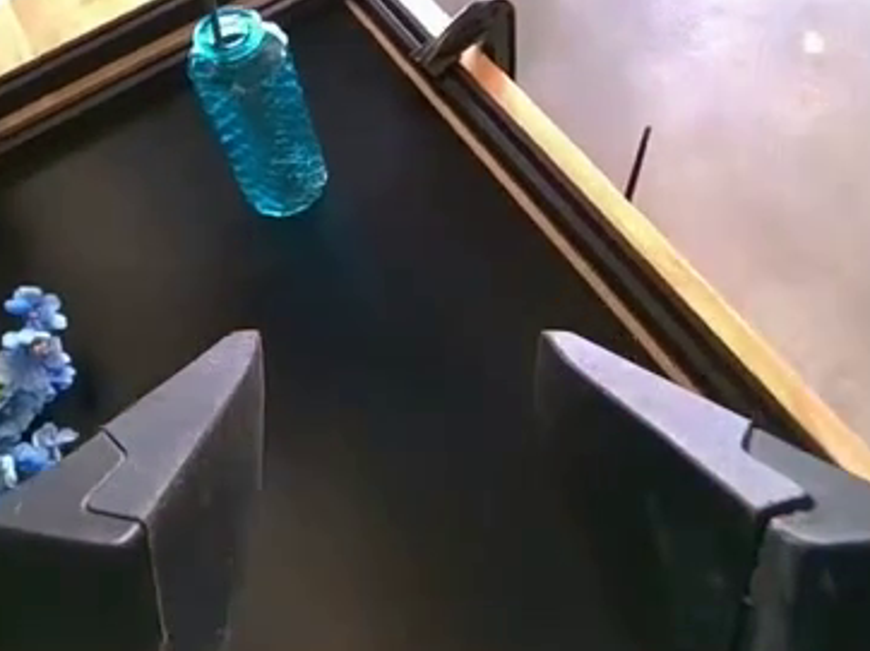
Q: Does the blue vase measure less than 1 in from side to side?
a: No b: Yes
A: a
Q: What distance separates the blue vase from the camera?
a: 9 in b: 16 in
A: b
